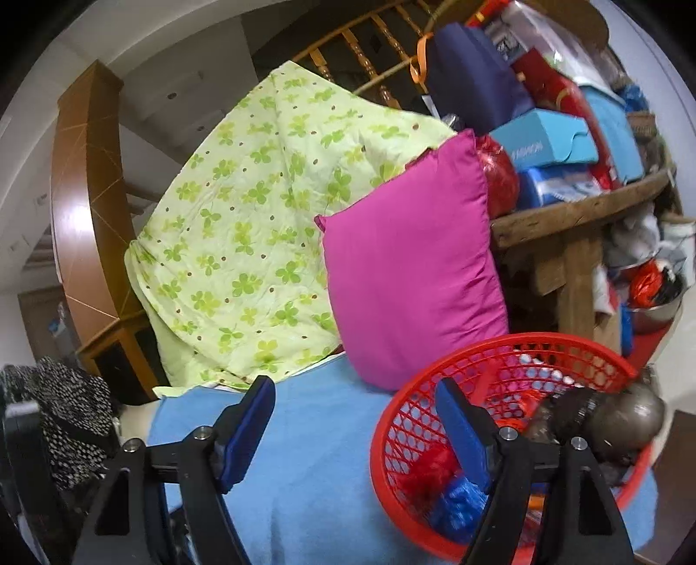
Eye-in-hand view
**Question:** Say how far the surface at <291, 198> is from the surface at <289, 311>. Report lengths in centimetres.
**Answer:** 48.2

**Question:** which is nearer, the surface at <431, 86> or the surface at <269, 140>
**Answer:** surface at <431, 86>

**Question:** Need to know if the surface at <450, 395> is further from the camera than the surface at <291, 277>. Answer yes or no.
**Answer:** No

